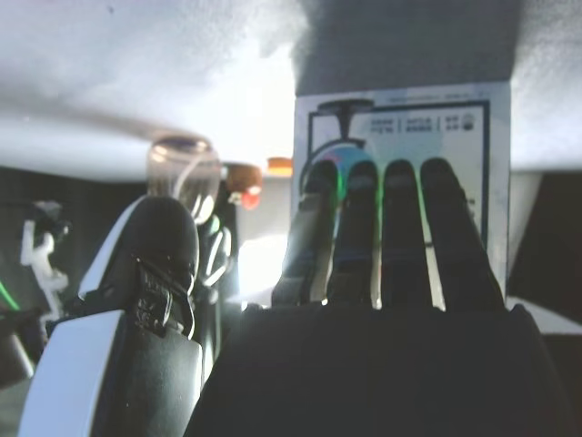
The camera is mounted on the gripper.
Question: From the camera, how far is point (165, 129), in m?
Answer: About 0.333 metres.

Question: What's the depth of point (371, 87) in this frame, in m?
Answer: About 0.222 metres.

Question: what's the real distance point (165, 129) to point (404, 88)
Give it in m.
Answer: About 0.258 metres.

